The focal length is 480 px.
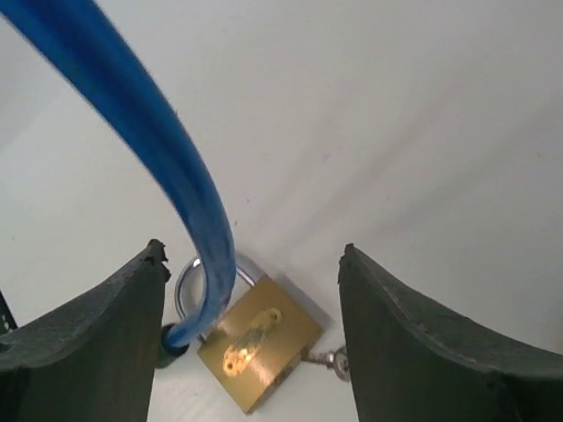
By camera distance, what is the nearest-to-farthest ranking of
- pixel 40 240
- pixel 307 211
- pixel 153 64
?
pixel 307 211, pixel 40 240, pixel 153 64

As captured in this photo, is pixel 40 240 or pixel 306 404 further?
pixel 40 240

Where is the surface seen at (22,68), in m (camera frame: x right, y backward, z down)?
(-0.264, -0.469, -0.146)

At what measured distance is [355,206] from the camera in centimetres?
31.3

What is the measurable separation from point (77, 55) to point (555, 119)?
29.7 cm

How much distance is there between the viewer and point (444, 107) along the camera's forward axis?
12.51 inches

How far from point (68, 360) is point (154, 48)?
0.398 metres

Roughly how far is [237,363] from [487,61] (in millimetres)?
252

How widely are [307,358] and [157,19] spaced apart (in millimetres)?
329

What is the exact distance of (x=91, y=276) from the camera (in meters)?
0.358

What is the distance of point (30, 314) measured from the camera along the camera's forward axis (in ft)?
1.189

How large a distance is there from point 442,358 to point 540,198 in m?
0.248

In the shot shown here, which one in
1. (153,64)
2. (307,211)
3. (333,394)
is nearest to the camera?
(333,394)

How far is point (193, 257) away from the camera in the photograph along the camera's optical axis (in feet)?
1.104

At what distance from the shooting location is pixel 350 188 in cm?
31.8

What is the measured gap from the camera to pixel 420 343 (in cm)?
7.9

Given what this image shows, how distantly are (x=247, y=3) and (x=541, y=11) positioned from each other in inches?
8.75

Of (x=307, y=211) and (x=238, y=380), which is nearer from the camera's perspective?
(x=238, y=380)

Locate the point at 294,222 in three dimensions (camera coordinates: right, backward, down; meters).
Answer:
(0.008, -0.323, 0.007)

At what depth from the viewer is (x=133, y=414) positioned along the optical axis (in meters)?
0.107

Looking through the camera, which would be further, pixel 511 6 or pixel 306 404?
pixel 511 6

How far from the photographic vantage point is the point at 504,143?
298 millimetres

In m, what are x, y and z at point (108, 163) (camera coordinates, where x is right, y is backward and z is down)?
(-0.145, -0.391, -0.040)
